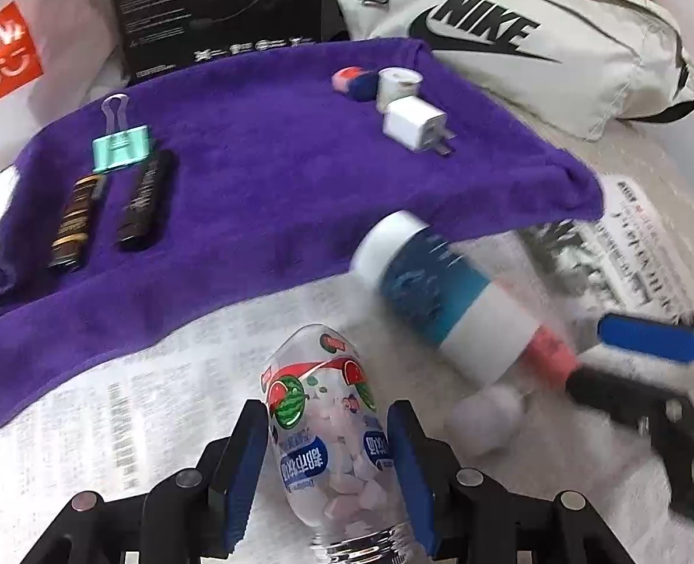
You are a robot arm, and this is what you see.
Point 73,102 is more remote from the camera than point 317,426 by 14.1cm.
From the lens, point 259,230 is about 13.4cm away.
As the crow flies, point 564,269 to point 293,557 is 20.0cm.
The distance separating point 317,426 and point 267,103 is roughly 24.5cm.
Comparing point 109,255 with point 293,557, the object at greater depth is point 109,255.
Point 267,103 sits 25.2cm from the camera.
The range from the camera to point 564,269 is 18.3cm.
